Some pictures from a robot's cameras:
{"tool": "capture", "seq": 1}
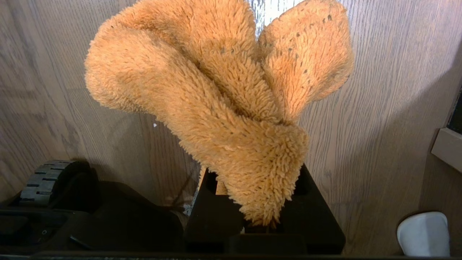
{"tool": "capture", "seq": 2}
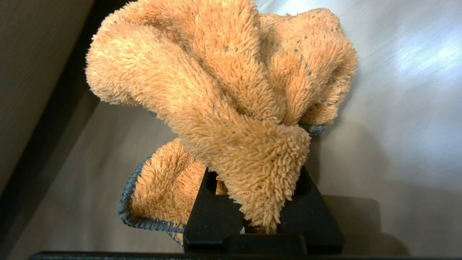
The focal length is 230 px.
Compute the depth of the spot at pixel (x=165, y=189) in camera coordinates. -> About 4.3 inches
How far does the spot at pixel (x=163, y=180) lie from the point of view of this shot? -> About 4.3 inches
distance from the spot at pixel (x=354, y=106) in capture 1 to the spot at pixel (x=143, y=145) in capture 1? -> About 16.8 inches
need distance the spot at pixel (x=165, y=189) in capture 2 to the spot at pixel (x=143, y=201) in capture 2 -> About 0.5 inches
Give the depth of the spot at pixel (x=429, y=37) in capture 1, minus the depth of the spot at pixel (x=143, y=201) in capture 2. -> 10.9 inches
